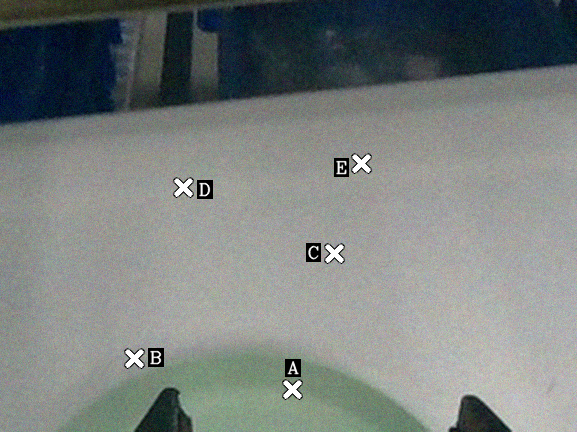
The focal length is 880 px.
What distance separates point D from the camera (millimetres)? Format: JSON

{"estimate_mm": 433}

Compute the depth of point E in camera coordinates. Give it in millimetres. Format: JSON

{"estimate_mm": 440}

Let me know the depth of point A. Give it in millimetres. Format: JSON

{"estimate_mm": 353}

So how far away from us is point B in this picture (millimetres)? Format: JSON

{"estimate_mm": 374}

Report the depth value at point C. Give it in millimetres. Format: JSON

{"estimate_mm": 405}

